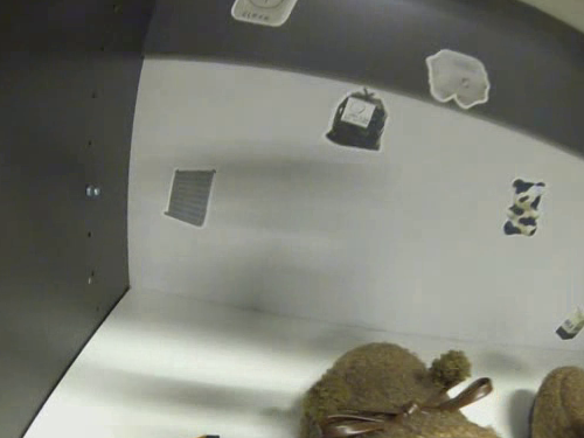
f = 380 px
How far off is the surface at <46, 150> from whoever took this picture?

14.7 cm.

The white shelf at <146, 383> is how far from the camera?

19.2 cm.

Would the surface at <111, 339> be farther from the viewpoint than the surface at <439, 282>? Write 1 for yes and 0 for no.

0

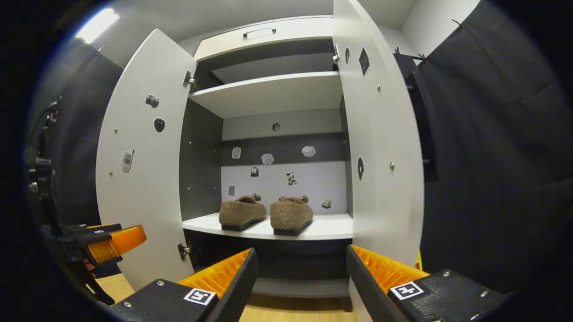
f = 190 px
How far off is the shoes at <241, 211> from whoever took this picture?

42.9 cm.

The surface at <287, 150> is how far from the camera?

73.1 cm.

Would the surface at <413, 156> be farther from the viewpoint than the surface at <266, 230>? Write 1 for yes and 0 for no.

0

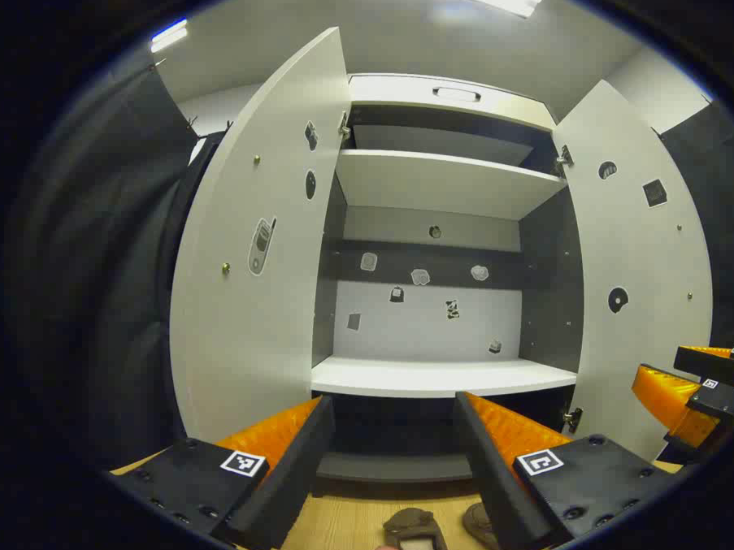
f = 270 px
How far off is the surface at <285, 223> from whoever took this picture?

30.3 cm.

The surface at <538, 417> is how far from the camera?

45.8 cm.

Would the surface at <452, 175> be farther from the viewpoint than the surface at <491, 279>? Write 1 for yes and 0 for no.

0

